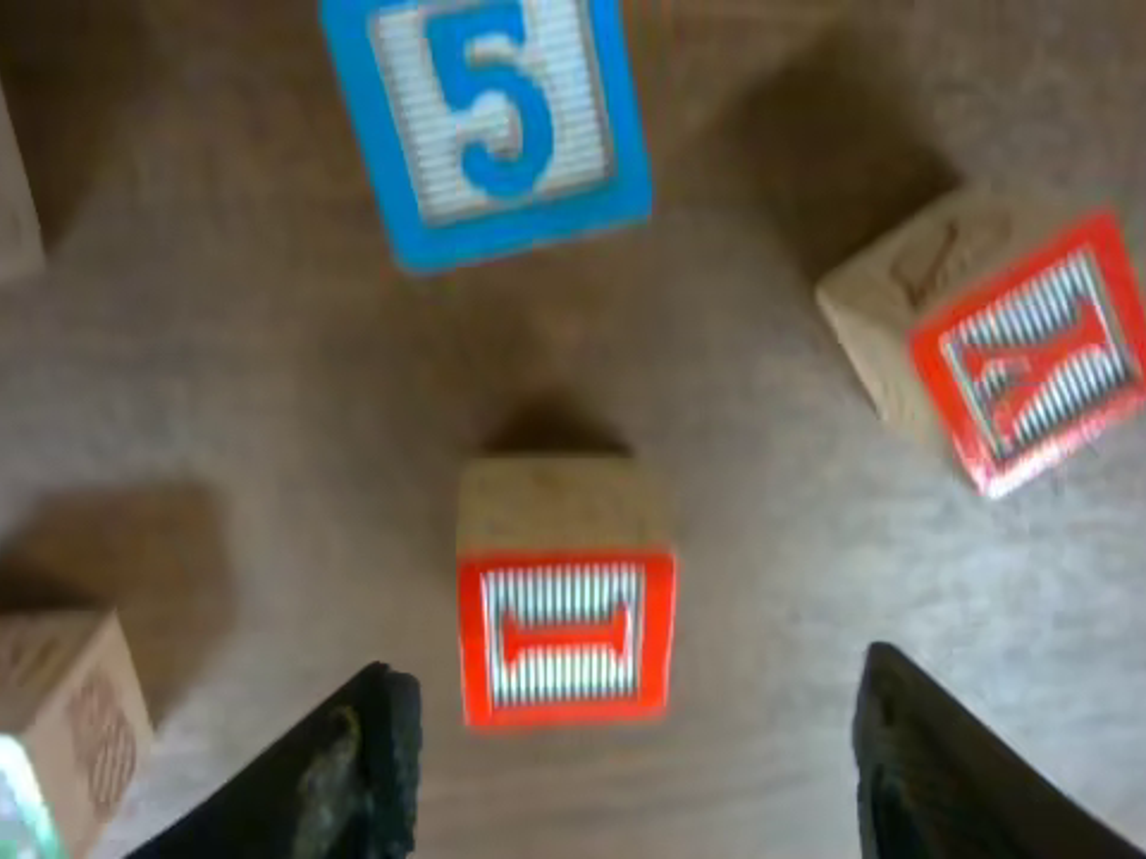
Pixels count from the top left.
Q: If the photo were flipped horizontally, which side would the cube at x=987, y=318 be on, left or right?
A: left
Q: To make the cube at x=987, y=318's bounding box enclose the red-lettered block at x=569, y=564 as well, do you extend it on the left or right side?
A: left
